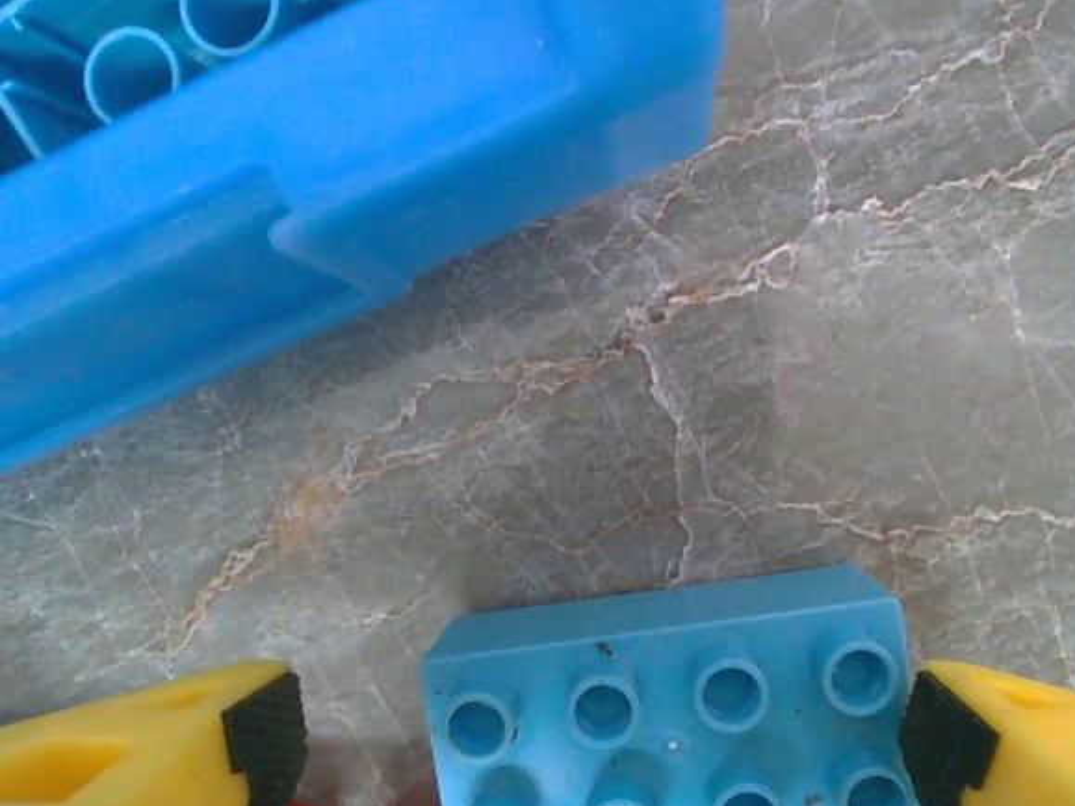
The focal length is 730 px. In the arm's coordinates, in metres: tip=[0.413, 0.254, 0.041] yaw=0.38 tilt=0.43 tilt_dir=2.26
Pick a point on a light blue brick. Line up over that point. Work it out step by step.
Light blue brick: at (669, 715)
Where the gripper would land: (607, 683)
Offset right in the image ≈ 0.009 m
Offset up in the image ≈ -0.005 m
Image right, in the arm's axes = (cos(yaw), sin(yaw)) = (cos(0.38), sin(0.38)) = (0.929, 0.371)
Image up, in the arm's axes = (-sin(yaw), cos(yaw)) = (-0.371, 0.929)
Move = offset right × image right + offset up × image up = 0.009 × (0.929, 0.371) + (-0.005) × (-0.371, 0.929) = (0.010, -0.001) m
Target = tip + move = (0.413, 0.254) + (0.010, -0.001) = (0.423, 0.253) m
Distance to move = √(0.010² + (-0.001)²) = 0.010 m
Lined up before the move (within 0.02 m)? 0.010 < 0.02, so yes
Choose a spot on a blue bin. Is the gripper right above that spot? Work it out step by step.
Blue bin: at (370, 151)
Where the gripper would land: (607, 683)
Offset right in the image ≈ -0.014 m
Offset up in the image ≈ 0.058 m
Image right, in the arm's axes = (cos(yaw), sin(yaw)) = (cos(0.38), sin(0.38)) = (0.929, 0.371)
Image up, in the arm's axes = (-sin(yaw), cos(yaw)) = (-0.371, 0.929)
Move = offset right × image right + offset up × image up = -0.014 × (0.929, 0.371) + 0.058 × (-0.371, 0.929) = (-0.035, 0.049) m
Target = tip + move = (0.413, 0.254) + (-0.035, 0.049) = (0.378, 0.303) m
Distance to move = √((-0.035)² + 0.049²) = 0.060 m
Lined up (within 0.02 m)? 0.060 ≥ 0.02, so no
